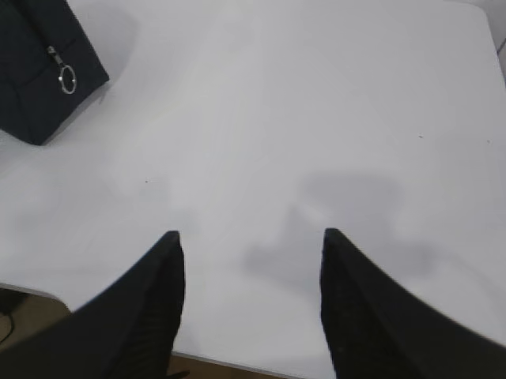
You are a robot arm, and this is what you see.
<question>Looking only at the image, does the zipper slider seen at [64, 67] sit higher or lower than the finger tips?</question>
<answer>The zipper slider seen at [64, 67] is higher in the image.</answer>
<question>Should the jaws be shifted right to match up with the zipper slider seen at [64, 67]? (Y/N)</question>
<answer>N</answer>
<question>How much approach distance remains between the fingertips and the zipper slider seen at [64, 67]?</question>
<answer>I'd say 12.6 inches.</answer>
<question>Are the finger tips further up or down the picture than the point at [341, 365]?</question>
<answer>The finger tips are further up in the picture.</answer>
